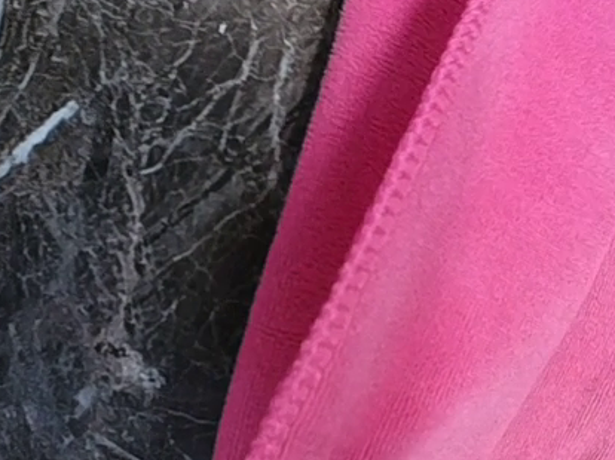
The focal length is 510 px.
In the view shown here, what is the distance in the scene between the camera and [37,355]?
15.8 cm

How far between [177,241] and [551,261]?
108 millimetres

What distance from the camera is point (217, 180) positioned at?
5.72 inches

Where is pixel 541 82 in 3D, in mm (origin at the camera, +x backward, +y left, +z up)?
(-130, -66, 42)

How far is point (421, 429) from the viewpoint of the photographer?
12.5 centimetres

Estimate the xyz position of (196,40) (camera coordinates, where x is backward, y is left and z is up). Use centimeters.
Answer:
(-14.3, 3.2, 5.7)

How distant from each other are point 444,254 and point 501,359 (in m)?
0.03

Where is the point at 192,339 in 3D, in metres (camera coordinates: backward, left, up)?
(-0.149, 0.035, -0.033)

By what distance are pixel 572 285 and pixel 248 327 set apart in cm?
9.2

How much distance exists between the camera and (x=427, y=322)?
0.13 metres

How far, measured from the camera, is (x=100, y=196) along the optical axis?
0.492 ft

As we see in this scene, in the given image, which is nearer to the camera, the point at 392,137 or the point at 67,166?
the point at 392,137

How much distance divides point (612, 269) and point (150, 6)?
15.9 cm

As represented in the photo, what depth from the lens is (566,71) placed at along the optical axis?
0.13 metres

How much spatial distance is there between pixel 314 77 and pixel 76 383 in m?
0.13

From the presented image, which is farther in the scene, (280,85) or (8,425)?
(8,425)

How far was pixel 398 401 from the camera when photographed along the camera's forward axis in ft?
0.40

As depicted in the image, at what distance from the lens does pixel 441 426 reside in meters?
0.13

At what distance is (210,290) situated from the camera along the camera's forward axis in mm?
148

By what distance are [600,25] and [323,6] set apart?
0.08 meters

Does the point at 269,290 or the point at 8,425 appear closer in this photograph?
the point at 269,290
